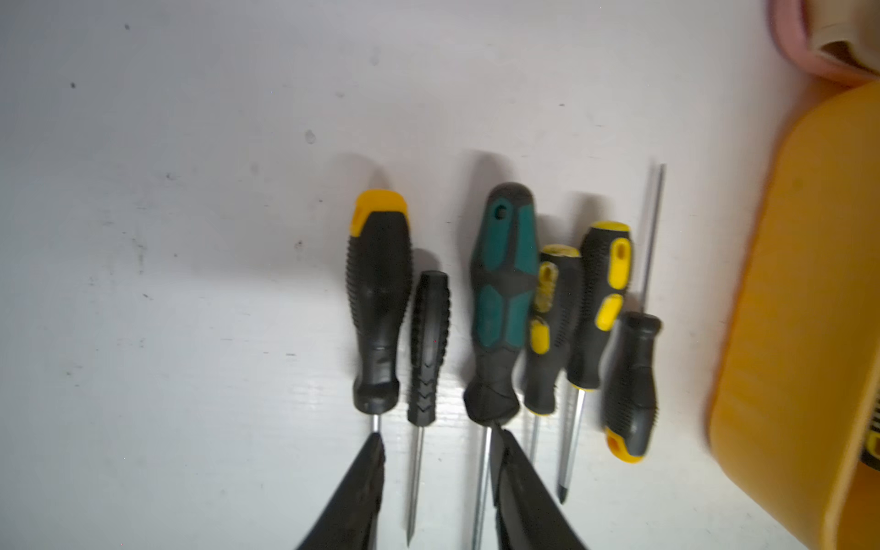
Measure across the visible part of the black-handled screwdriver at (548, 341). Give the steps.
Real span ≈ 11.3 cm
Edge pixels: (529, 446), (566, 245)
Span in pixels = sqrt((566 - 529)^2 + (446 - 245)^2) = 204 px
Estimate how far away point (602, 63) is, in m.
0.16
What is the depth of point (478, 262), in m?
0.14
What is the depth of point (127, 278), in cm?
14.2
